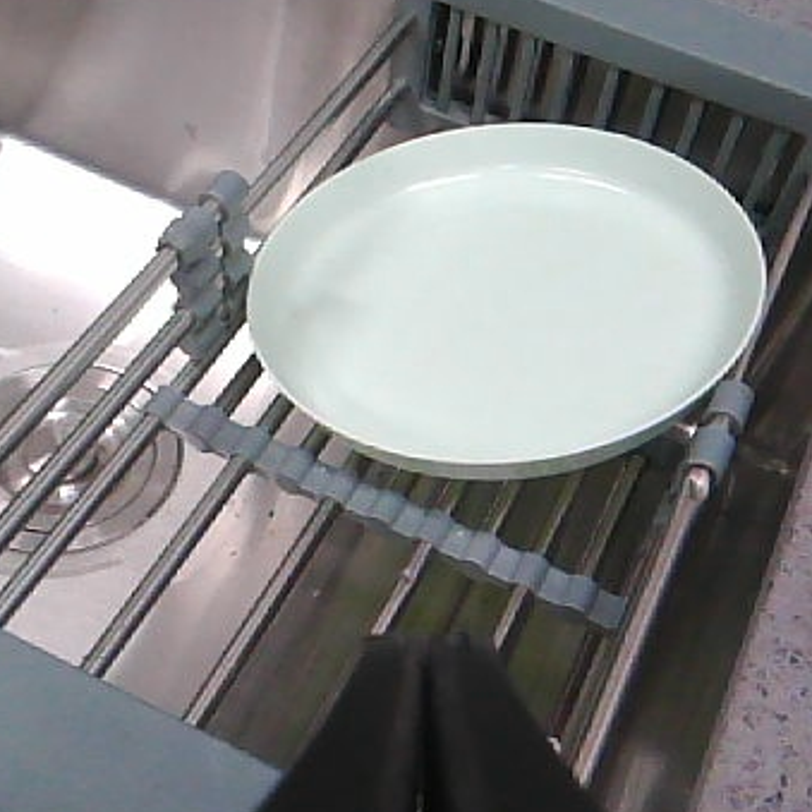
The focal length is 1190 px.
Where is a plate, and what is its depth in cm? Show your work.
Location: (504, 300)
Endpoints: (250, 301), (760, 301)
Apparent size = 760 − 250 = 510 px
Real size ≈ 17.1 cm
Distance = focal length × real size ÷ apparent size = 1190 × 17.1 ÷ 510 = 39.9 cm
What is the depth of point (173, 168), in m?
0.626
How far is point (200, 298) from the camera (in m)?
0.396
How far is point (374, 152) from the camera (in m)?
0.502
